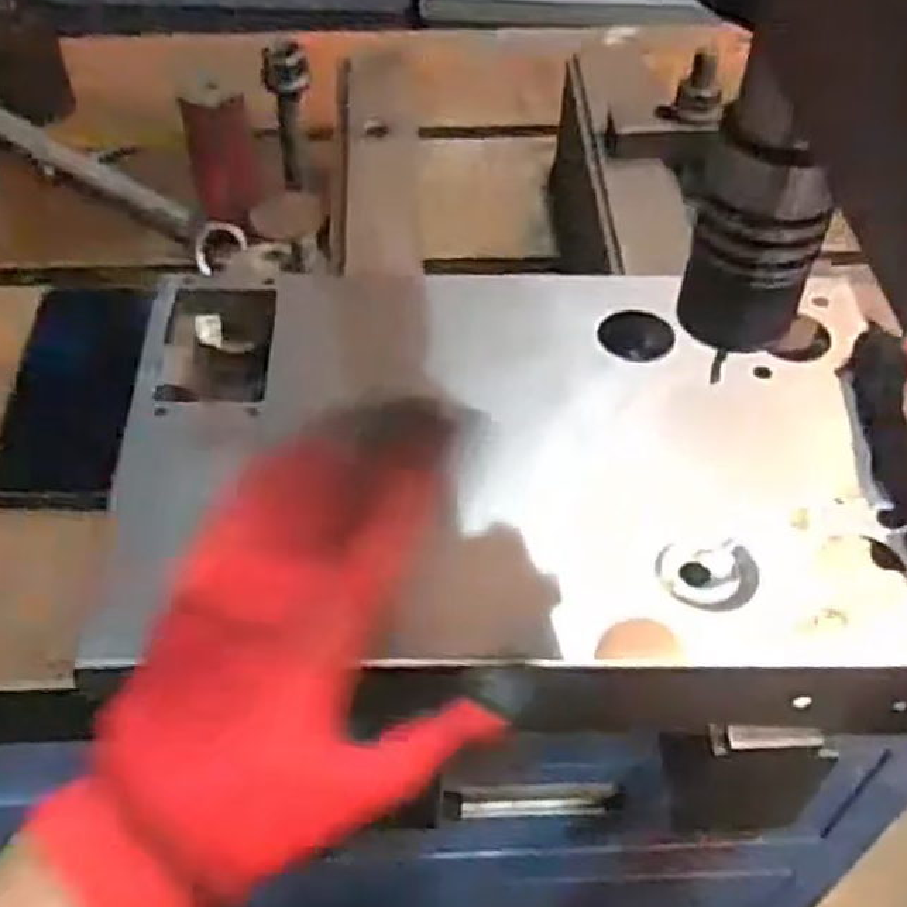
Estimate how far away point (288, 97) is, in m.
0.57
